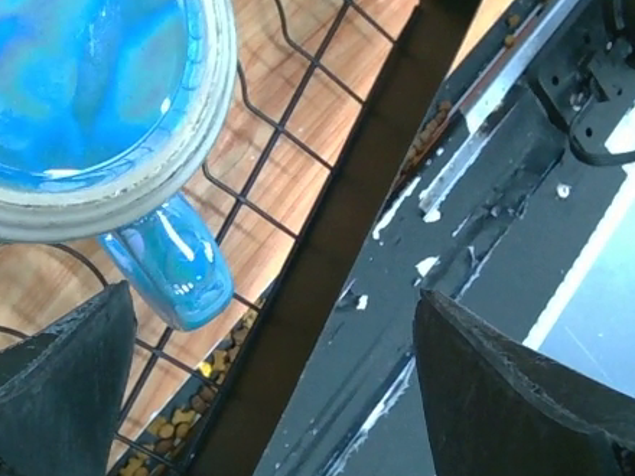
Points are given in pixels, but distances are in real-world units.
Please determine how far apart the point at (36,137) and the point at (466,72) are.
About 11.3 inches
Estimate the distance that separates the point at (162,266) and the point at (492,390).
About 3.2 inches
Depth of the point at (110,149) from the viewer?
About 4.9 inches
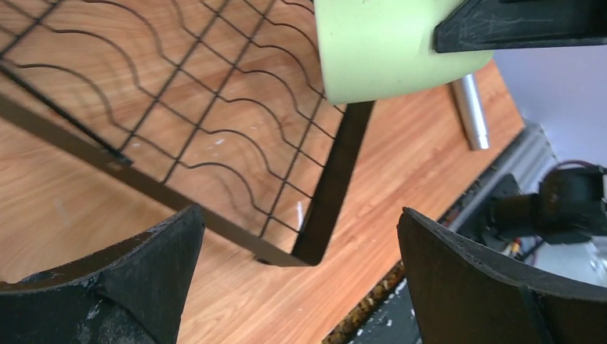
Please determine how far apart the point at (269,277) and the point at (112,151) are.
About 6.7 inches
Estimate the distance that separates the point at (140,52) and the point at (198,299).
About 8.4 inches
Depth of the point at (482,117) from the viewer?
About 20.2 inches
